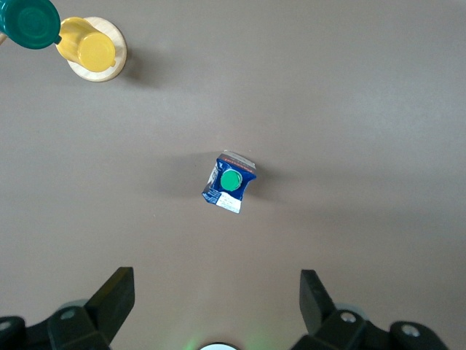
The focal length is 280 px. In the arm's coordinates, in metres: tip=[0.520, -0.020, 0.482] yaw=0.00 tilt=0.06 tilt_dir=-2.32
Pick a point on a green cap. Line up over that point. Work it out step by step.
Green cap: pixel (230, 181)
Going straight down, the gripper lands at: (235, 193)
Error right in the image ≈ -0.008 m
Error up in the image ≈ 0.020 m
Image right, in the arm's axes = (cos(yaw), sin(yaw)) = (cos(0.00), sin(0.00)) = (1.000, 0.000)
Image up, in the arm's axes = (-sin(yaw), cos(yaw)) = (0.000, 1.000)
Move = error right · image right + error up · image up = -0.008 · (1.000, 0.000) + 0.020 · (0.000, 1.000) = (-0.008, 0.020) m
Target = tip + move = (0.520, -0.020) + (-0.008, 0.020) = (0.512, 0.000) m
Distance to move = √((-0.008)² + 0.020²) = 0.022 m
Lined up before the move (within 0.02 m)? 0.022 ≥ 0.02, so no
